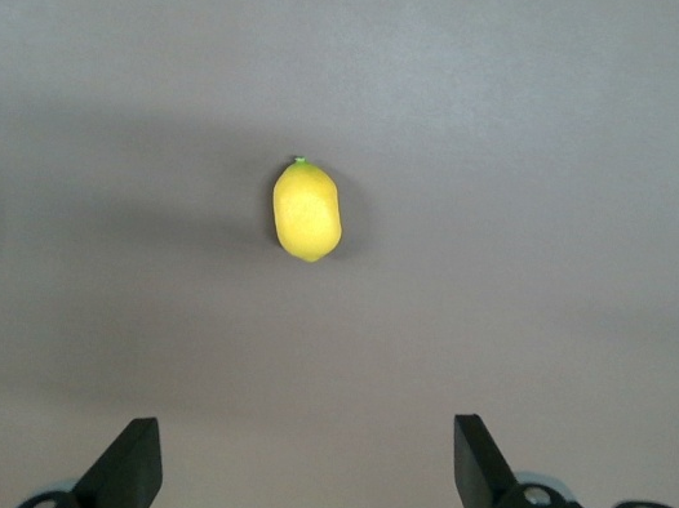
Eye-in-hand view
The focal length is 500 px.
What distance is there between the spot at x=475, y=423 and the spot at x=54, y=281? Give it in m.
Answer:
0.479 m
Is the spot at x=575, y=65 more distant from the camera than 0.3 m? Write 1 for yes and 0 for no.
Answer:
1
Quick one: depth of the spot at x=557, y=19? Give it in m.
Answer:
0.422 m
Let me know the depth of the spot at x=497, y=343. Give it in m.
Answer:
0.508 m
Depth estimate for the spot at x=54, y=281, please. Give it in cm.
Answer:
49.6 cm
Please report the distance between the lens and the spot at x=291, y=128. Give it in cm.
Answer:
45.1 cm
